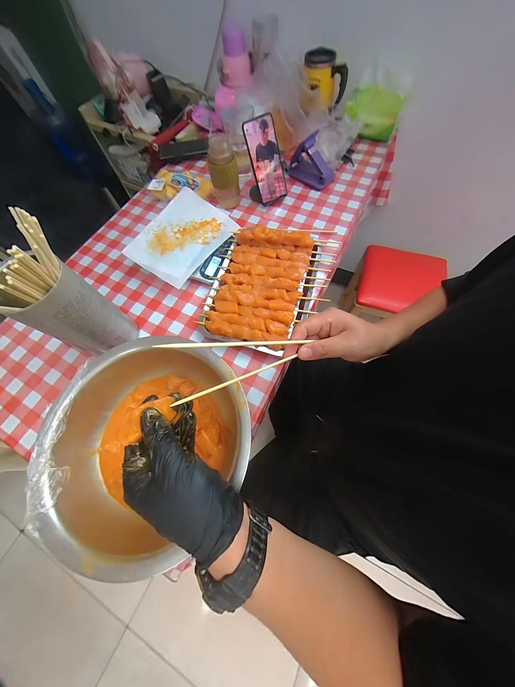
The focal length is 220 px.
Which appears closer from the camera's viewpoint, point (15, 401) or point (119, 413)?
point (119, 413)

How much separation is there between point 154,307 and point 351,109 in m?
0.64

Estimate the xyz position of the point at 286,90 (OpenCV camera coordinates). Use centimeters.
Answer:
(6.6, -56.6, 49.0)

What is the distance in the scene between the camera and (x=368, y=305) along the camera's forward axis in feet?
2.55

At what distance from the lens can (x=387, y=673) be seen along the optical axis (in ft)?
0.58

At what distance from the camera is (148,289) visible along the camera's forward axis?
505 mm

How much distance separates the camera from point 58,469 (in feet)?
0.91

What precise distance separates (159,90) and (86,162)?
0.65 meters

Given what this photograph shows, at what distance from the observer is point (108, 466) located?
1.089 feet

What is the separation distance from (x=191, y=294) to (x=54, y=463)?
356mm

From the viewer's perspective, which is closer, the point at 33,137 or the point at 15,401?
the point at 15,401

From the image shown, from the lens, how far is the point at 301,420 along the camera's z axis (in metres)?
0.53

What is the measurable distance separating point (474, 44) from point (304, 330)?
2.590 ft

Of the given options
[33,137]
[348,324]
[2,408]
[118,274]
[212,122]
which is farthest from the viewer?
[33,137]

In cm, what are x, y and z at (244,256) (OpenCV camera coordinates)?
(-2.8, -19.3, 48.6)

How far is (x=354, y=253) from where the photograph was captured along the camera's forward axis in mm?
961

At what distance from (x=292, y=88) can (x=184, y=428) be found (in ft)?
2.37

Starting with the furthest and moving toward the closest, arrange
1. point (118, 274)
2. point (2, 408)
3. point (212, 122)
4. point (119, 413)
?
point (212, 122) → point (118, 274) → point (2, 408) → point (119, 413)

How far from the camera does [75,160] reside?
1118 millimetres

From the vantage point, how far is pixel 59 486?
0.27 m

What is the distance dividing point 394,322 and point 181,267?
1.386 feet

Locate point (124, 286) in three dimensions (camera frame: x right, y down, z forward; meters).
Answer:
(-0.310, -0.134, 0.510)
